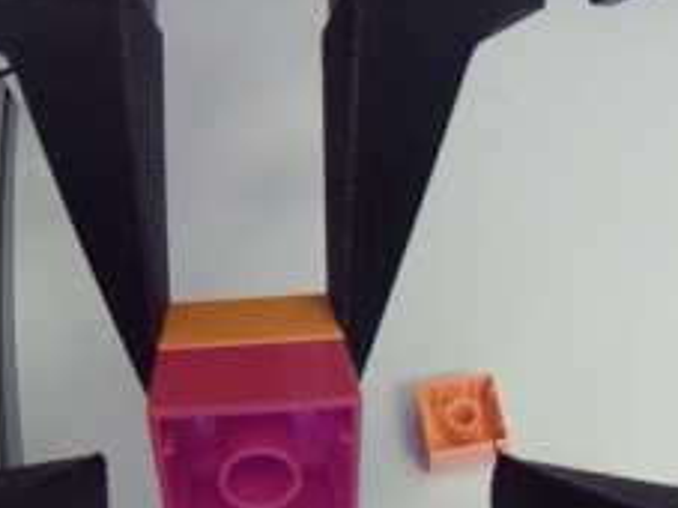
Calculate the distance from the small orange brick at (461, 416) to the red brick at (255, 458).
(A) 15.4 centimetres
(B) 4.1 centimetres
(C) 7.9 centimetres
(A) 15.4 centimetres

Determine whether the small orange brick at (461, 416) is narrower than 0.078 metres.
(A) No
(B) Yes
(B) Yes

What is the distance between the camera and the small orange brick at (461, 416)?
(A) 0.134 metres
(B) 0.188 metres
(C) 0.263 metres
(C) 0.263 metres

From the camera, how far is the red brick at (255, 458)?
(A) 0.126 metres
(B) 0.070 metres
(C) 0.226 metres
(A) 0.126 metres

